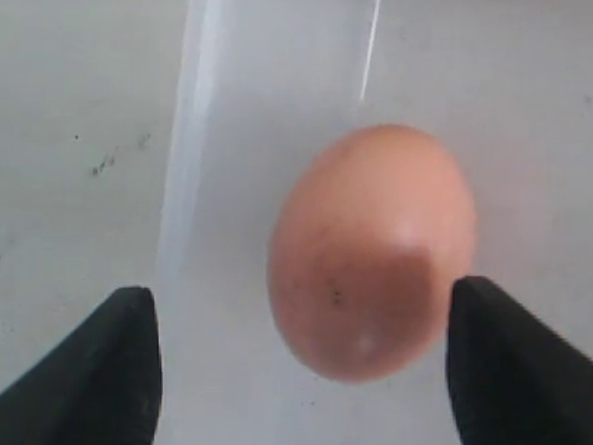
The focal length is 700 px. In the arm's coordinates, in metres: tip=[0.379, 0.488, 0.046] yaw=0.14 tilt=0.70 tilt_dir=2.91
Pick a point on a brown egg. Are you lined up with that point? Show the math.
Brown egg: pixel (372, 245)
Going straight down, the gripper lands at: (362, 304)
Error right in the image ≈ 0.002 m
Error up in the image ≈ 0.012 m
Image right, in the arm's axes = (cos(yaw), sin(yaw)) = (cos(0.14), sin(0.14)) = (0.990, 0.140)
Image up, in the arm's axes = (-sin(yaw), cos(yaw)) = (-0.140, 0.990)
Move = error right · image right + error up · image up = 0.002 · (0.990, 0.140) + 0.012 · (-0.140, 0.990) = (0.000, 0.012) m
Target = tip + move = (0.379, 0.488) + (0.000, 0.012) = (0.379, 0.500) m
Distance to move = √(0.000² + 0.012²) = 0.012 m
Lined up (within 0.02 m)? 0.012 < 0.02, so yes
